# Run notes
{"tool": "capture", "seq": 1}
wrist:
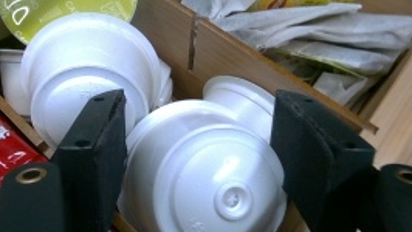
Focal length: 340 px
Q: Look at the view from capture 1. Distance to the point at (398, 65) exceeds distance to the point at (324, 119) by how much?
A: Looks like 58 millimeters.
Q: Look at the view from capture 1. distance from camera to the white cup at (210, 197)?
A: Looks like 82 millimeters.
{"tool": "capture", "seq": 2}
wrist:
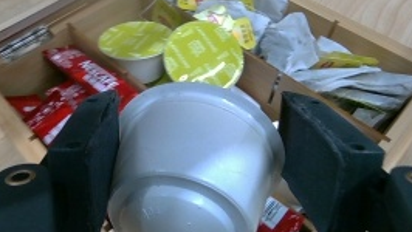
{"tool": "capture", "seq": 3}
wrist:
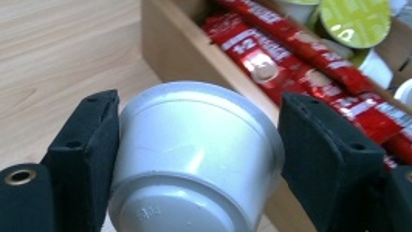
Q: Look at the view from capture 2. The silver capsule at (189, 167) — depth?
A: That's 71 millimeters.
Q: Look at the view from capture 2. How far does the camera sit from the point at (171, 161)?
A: 72 millimeters.
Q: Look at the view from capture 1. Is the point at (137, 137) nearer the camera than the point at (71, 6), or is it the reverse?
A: The point at (137, 137), by the look of it.
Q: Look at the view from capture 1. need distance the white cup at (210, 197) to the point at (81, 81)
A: roughly 50 millimeters
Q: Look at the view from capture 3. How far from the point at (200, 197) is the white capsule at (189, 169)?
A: I'd say 6 millimeters.
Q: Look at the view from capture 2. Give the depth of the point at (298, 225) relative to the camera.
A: Its depth is about 166 millimeters.
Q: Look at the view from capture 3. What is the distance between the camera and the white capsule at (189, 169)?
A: Looks like 71 millimeters.
